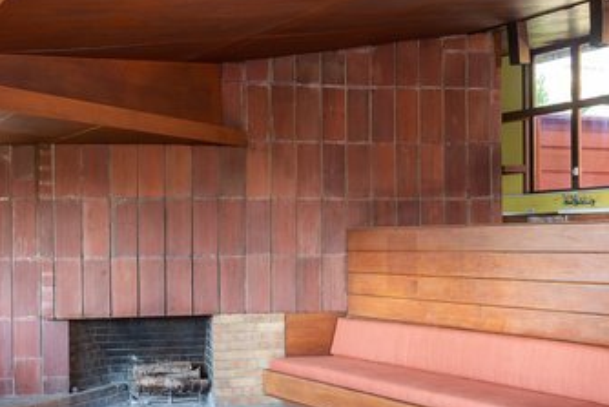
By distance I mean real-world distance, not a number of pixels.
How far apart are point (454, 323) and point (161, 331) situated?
8.04 feet

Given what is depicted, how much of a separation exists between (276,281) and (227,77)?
161 cm

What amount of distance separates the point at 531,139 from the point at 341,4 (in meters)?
6.72

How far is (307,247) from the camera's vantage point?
635 centimetres

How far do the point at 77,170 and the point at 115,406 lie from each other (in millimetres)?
1843

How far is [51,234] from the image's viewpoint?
6035 mm

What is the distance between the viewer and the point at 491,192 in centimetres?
668

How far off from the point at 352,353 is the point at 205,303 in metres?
1.18

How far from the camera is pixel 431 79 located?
6.57 metres

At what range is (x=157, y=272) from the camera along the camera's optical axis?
615cm

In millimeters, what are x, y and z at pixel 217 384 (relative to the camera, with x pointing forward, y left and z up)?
(6194, 665, -1385)

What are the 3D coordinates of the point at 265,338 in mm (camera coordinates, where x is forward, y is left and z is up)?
(6256, 303, -1041)

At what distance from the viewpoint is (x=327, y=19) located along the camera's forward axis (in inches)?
202

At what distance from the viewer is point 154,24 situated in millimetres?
4810

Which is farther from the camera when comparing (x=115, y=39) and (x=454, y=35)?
(x=454, y=35)

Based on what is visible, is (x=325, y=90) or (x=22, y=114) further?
(x=325, y=90)

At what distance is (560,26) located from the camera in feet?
22.8

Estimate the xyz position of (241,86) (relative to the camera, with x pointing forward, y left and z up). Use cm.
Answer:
(632, 48, 89)

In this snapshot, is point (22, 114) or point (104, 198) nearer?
point (22, 114)

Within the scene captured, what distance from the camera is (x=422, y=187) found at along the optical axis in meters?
6.54

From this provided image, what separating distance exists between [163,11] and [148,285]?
92.5 inches
